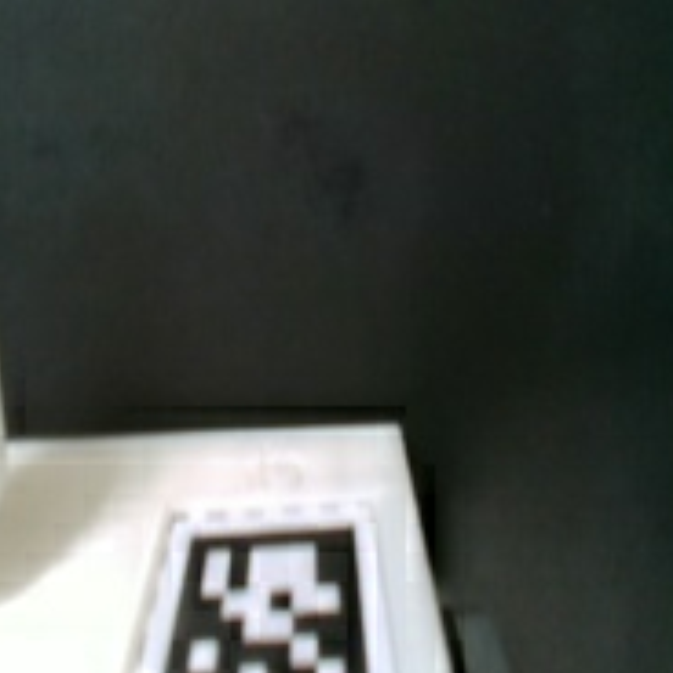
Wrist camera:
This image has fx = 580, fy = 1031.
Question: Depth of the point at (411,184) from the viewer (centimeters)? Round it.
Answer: Roughly 8 cm

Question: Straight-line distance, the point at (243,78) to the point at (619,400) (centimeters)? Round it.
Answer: Roughly 6 cm

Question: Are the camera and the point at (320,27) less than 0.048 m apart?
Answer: Nope

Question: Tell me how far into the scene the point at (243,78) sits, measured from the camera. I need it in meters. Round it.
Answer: Roughly 0.08 m

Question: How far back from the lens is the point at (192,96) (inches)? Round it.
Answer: Roughly 3 in

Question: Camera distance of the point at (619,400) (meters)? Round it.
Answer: Roughly 0.09 m

